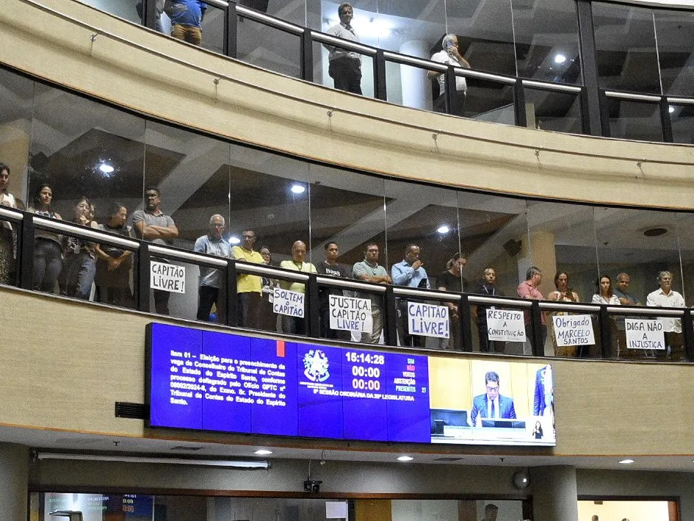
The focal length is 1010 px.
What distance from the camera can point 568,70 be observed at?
52.2ft

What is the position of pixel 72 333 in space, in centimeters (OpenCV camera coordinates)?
(-255, 68, 937)

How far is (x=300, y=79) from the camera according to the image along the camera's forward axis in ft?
42.1

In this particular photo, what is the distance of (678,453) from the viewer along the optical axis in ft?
43.0

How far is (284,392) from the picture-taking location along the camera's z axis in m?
10.8

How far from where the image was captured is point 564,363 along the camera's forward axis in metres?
12.9

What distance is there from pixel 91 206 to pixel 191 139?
151 centimetres

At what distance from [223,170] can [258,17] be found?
209 cm

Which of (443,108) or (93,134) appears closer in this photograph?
(93,134)

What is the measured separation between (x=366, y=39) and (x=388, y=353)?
201 inches

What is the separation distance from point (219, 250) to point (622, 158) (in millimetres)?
6497

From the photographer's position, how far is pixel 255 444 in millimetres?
10688

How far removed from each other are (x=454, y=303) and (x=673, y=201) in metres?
4.31

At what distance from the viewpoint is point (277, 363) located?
10.8 meters

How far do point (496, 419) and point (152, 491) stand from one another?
4.17m

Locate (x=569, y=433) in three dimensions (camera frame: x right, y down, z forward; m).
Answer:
(2.83, 2.19, 12.75)

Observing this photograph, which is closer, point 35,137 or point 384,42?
point 35,137

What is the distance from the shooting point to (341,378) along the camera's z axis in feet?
37.1

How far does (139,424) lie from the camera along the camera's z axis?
9767 mm

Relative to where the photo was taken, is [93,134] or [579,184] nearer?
[93,134]

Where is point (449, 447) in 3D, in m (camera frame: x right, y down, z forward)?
(1.23, 2.24, 12.05)
